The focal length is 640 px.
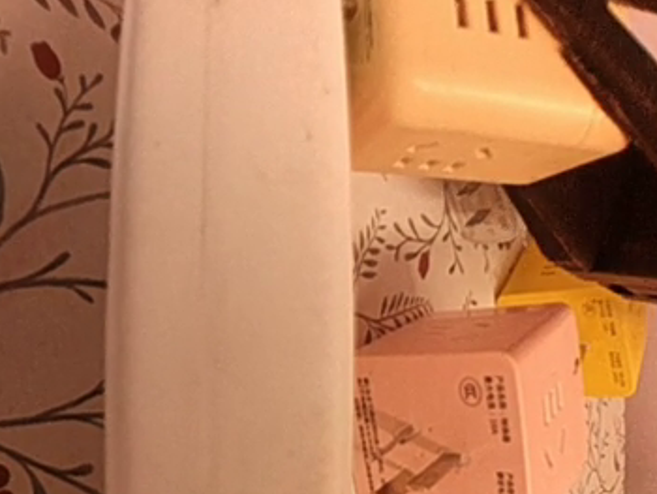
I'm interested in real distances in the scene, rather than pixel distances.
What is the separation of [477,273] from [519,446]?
0.128m

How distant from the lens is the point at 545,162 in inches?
5.30

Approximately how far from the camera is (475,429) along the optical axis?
0.535 ft

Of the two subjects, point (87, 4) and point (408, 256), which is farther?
point (408, 256)

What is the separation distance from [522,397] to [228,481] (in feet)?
0.355

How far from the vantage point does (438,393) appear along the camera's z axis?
0.169 metres

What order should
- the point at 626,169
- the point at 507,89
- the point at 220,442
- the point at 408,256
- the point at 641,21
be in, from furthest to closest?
1. the point at 641,21
2. the point at 408,256
3. the point at 626,169
4. the point at 507,89
5. the point at 220,442

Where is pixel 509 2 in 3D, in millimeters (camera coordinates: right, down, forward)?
(35, -46, 113)

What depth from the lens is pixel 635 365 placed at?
0.274 meters

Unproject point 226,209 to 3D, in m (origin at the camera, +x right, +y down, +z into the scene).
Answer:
(-0.012, -0.004, 0.073)

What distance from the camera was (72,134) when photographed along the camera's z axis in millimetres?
132

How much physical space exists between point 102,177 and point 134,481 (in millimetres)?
88

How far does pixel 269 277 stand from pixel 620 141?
0.281ft

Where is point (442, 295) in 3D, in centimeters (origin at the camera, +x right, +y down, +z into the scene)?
(4.5, 1.9, 25.0)

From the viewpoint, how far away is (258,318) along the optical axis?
0.235 feet

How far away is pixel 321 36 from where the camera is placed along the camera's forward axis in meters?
0.080

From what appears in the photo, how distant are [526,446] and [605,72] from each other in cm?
9.5

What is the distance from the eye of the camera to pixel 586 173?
18.4 centimetres

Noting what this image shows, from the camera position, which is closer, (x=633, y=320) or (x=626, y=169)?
(x=626, y=169)

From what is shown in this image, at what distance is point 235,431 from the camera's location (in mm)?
69

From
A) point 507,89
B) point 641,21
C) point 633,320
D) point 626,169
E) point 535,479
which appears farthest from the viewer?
point 641,21

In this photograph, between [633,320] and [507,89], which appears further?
[633,320]

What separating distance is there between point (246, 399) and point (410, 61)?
2.62 inches
